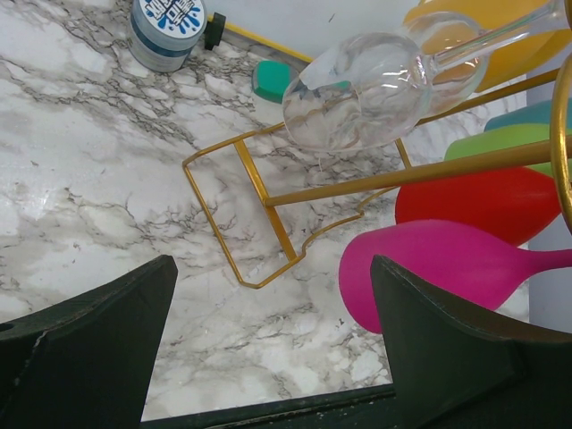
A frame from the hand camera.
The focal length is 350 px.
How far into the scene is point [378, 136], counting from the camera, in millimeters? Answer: 211 mm
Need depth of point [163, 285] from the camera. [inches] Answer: 5.3 in
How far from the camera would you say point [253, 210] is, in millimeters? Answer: 423 mm
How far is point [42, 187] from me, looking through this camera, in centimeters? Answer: 31.6 cm
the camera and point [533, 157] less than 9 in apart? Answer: Yes
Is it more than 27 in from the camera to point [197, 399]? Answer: No
